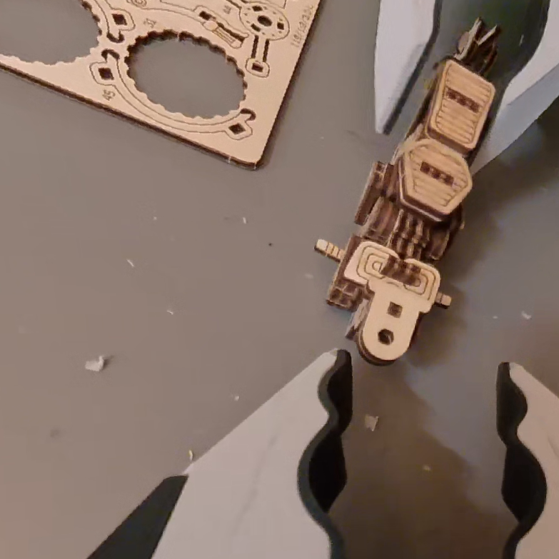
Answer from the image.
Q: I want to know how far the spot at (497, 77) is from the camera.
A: 24.5 centimetres.
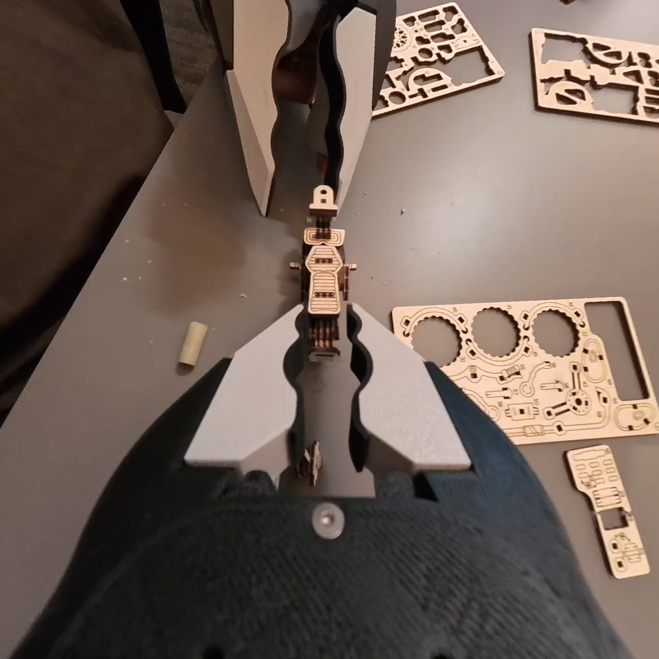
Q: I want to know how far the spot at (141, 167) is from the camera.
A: 20.4 centimetres.
